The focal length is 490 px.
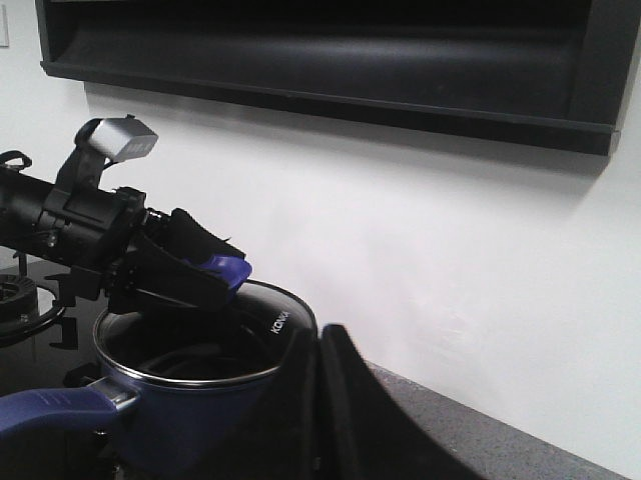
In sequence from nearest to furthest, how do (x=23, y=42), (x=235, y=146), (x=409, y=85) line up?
(x=409, y=85) → (x=235, y=146) → (x=23, y=42)

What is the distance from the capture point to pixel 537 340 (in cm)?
50.2

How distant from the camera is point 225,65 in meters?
0.638

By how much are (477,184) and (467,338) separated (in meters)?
0.172

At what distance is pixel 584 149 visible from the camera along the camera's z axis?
1.265 feet

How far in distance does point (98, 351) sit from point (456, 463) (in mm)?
335

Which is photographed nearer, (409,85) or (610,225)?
(610,225)

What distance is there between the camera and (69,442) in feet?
1.374

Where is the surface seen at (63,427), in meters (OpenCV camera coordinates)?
(-0.149, 0.117, 0.293)

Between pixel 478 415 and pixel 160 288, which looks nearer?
pixel 160 288

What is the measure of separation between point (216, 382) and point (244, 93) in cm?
37.9

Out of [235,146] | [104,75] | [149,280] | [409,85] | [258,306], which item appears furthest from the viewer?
[104,75]

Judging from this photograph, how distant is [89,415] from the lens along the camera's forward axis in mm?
303

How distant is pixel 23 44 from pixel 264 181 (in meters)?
0.687

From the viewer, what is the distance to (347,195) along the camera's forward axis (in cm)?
60.7

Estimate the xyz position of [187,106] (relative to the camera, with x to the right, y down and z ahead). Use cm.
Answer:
(-19.8, -18.6, 75.5)

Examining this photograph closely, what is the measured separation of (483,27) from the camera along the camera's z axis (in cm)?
44.3

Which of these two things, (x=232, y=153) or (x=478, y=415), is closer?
(x=478, y=415)

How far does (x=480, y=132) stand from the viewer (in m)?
0.434

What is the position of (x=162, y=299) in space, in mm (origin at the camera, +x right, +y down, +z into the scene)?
(-113, 52, 363)

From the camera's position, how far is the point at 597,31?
14.05 inches

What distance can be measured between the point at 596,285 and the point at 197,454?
1.223ft

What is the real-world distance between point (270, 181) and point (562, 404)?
1.420 feet
